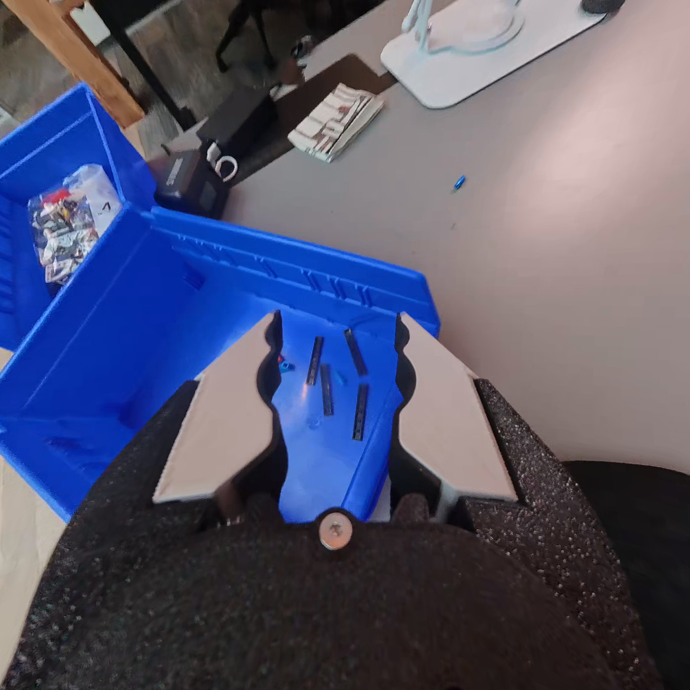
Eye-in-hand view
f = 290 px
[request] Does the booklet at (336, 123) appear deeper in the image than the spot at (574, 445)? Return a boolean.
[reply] True
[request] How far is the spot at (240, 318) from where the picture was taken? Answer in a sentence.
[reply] The camera is 0.318 m from the spot at (240, 318).
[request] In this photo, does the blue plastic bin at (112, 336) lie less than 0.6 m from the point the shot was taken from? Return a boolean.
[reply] True
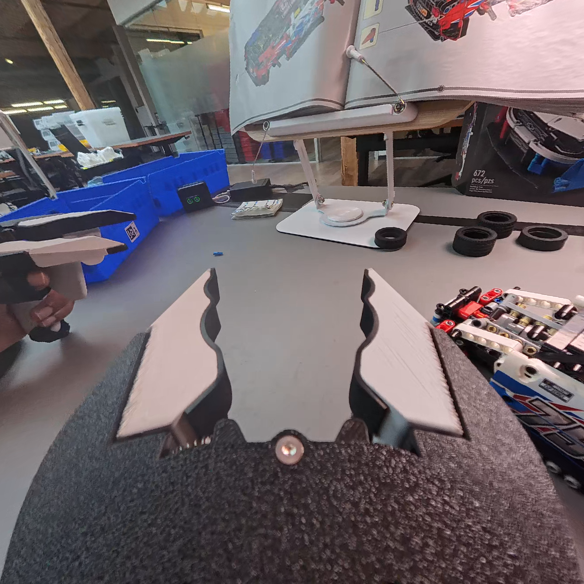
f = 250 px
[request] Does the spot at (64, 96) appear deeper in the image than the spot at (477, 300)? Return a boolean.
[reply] True
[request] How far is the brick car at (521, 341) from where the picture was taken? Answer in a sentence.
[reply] The camera is 0.167 m from the brick car at (521, 341).
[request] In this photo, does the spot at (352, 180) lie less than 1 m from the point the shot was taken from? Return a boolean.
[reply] False
